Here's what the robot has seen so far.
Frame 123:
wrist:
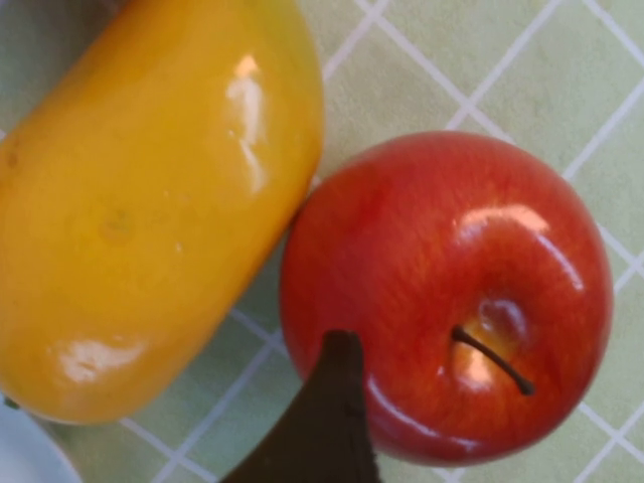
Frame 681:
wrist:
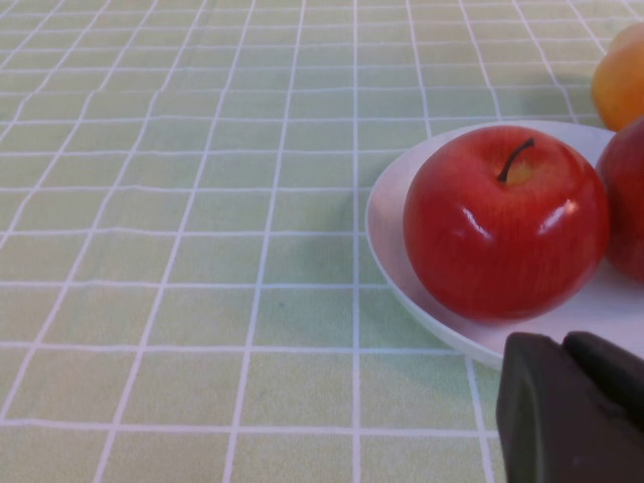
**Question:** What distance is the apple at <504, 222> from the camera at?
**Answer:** 22.5 centimetres

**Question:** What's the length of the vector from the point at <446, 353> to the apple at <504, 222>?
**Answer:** 6.9 centimetres

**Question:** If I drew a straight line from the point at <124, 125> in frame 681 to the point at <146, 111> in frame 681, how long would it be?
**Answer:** 2.2 centimetres

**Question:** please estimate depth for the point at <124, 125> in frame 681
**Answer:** 42.3 centimetres

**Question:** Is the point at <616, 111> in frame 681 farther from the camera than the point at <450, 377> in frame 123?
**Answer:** yes

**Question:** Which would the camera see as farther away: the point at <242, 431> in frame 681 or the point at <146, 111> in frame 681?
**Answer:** the point at <146, 111> in frame 681

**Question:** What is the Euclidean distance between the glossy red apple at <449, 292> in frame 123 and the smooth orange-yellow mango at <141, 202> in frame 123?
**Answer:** 6.7 centimetres

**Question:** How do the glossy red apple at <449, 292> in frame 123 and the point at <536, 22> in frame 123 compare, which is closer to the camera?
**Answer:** the glossy red apple at <449, 292> in frame 123

